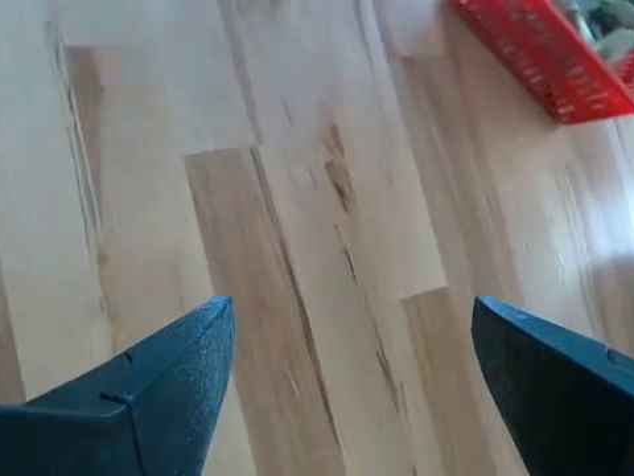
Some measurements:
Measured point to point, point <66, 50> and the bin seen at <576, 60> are 0.278 meters apart.
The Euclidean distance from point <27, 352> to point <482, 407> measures 0.239 meters.
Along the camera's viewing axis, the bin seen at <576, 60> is 0.247 meters out.
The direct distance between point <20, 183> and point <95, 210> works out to 0.034 meters.
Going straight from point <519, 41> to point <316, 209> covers 0.169 meters.
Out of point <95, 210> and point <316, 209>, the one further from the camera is point <316, 209>.
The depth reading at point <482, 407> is 0.249 meters.
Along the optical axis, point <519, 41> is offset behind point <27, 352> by 0.079 meters.
